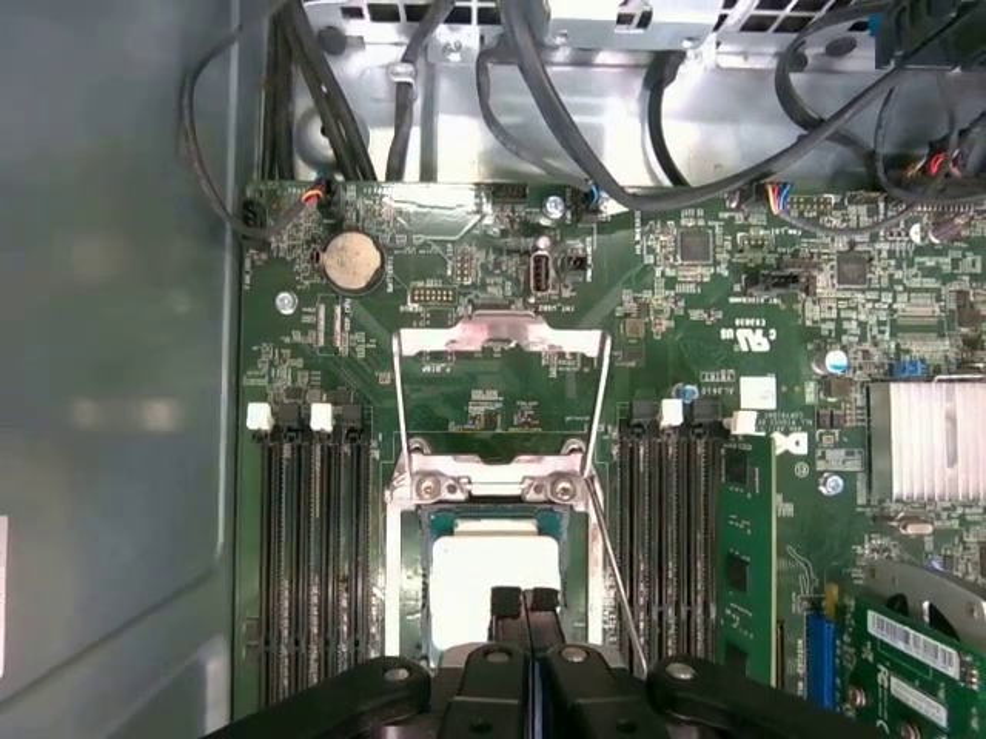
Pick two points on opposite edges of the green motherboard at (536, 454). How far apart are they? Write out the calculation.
True span ≈ 23.0 cm
Opposite edges: (239, 446), (905, 465)
Span in pixels = √((905 − 239)² + (465 − 446)²) = 666 px
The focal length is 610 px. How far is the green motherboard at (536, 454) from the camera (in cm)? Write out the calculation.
Depth = focal length × true span / span in pixels = 610 × 23.0 / 666 = 21.1 cm
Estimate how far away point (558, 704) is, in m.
0.102
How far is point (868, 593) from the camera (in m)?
0.193
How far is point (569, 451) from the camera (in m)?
0.215
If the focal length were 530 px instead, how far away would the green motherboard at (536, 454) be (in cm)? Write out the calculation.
Depth = focal length × true span / span in pixels = 530 × 23.0 / 666 = 18.3 cm
